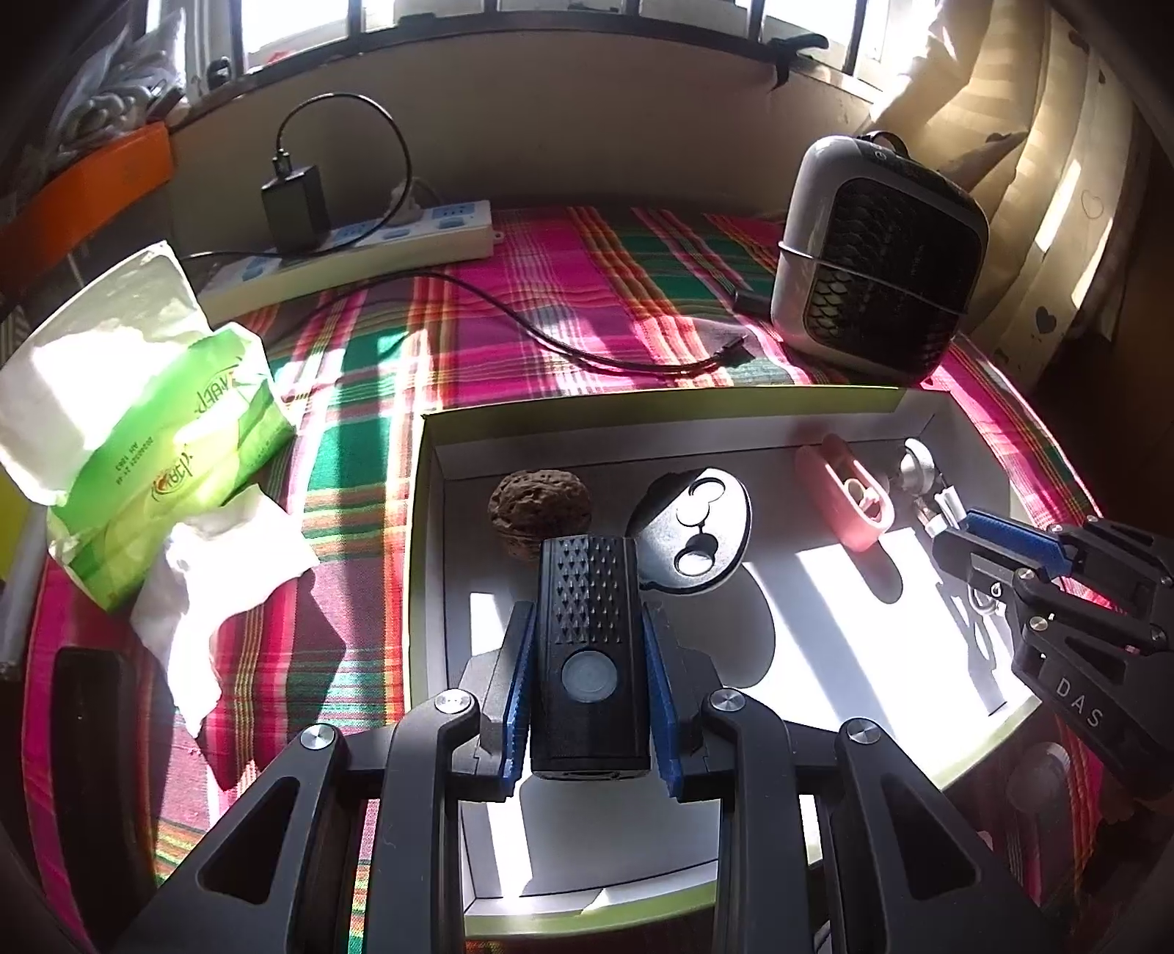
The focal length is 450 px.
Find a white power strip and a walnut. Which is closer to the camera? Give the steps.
White power strip: at (352, 253), depth: about 25.5 cm
Walnut: at (541, 505), depth: about 13.2 cm
Depths: 13.2 < 25.5
Closer: walnut
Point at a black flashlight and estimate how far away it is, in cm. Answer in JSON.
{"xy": [588, 646], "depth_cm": 10.6}
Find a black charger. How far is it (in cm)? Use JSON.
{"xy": [295, 205], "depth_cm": 22.6}
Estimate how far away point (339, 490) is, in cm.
16.1
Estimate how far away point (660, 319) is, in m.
0.237
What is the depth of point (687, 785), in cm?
6.5
